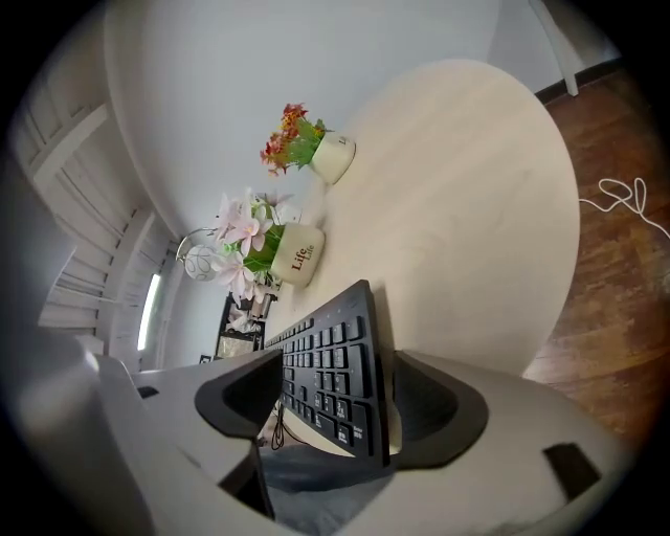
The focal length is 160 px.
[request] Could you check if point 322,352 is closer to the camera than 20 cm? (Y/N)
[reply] Y
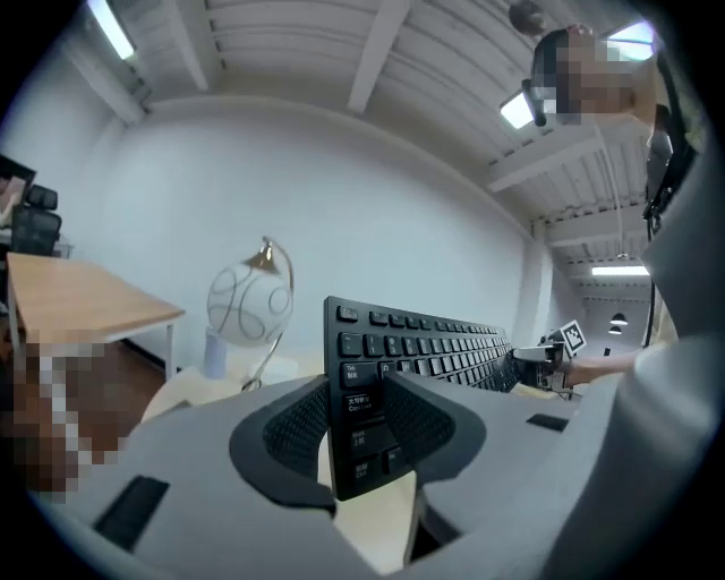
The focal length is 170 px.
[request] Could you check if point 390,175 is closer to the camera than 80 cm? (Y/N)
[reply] N
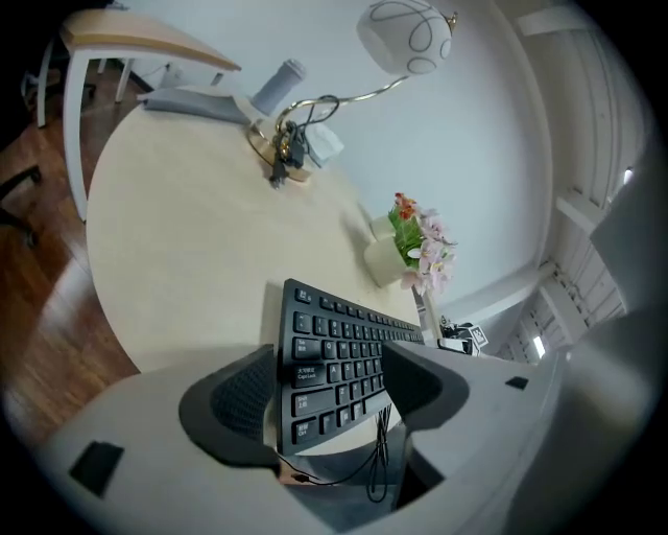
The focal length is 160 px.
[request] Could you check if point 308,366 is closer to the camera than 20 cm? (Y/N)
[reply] Y
